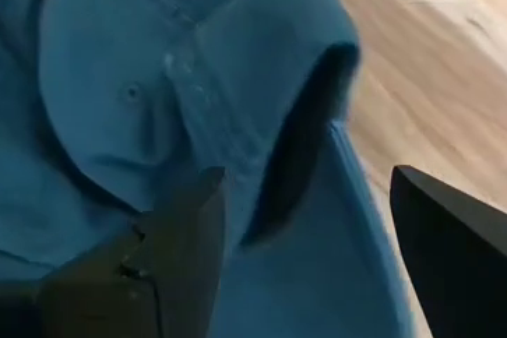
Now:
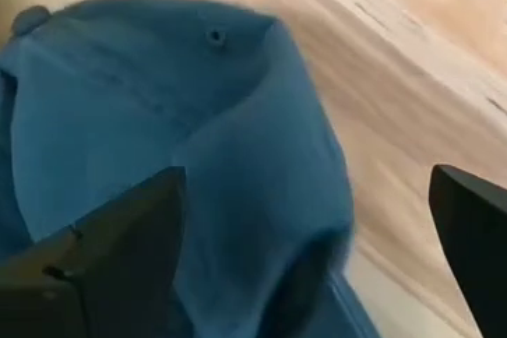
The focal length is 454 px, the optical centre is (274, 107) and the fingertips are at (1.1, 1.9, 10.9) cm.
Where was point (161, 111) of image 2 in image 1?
[176, 15]
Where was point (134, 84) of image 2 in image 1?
out of view
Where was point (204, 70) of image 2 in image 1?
out of view
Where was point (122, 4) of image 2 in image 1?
out of view
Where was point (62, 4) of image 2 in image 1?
out of view
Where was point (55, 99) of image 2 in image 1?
out of view
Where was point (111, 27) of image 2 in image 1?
out of view
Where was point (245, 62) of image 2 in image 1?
out of view
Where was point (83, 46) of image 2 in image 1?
out of view
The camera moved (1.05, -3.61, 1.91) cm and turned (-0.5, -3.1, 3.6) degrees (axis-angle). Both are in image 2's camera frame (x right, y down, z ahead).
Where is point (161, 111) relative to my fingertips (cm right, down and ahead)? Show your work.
Match in image 1: (176, 15)
Lens distortion: small
Corrected for the turn = (176, 15) rotated by (0.5, 3.1, -3.6) degrees = (196, 17)
Disparity in y = 17 − 111 = -94 px
Pixels from centre = 17 − 107 = -90 px
Depth = (focal length × move down − pixels from centre × move ahead) / disparity = (454 × (-3.61) − (-90) × 1.91) / (-94) = (-1638.94 − (-171.9)) / (-94) = -1467.04 / (-94) = 15.6 cm
Right of the camera = (x − centre x) × depth / focal length = (161 − 274) × 15.6 / 454 = -3.9 cm
Down from the camera = (y − centre y) × depth / focal length = (111 − 107) × 15.6 / 454 = 0.1 cm
From the fingertips = (right, down, depth) − fingertips = (-3.9, 0.1, 15.6) − (1.1, 1.9, 10.9) = (-5.0, -1.8, 4.7) cm
Between the fingers? no
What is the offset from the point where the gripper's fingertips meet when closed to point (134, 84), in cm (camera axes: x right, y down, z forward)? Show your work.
Match in image 1: out of view, so can't triangulate
Depth by eye ≈ 15.4 cm
Right of the camera = (x − centre x) × depth / focal length = (134 − 274) × 15.4 / 454 = -4.7 cm
Down from the camera = (y − centre y) × depth / focal length = (84 − 107) × 15.4 / 454 = -0.8 cm
From the fingertips = (right, down, depth) − fingertips = (-4.7, -0.8, 15.4) − (1.1, 1.9, 10.9) = (-5.8, -2.7, 4.5) cm
Between the fingers? no
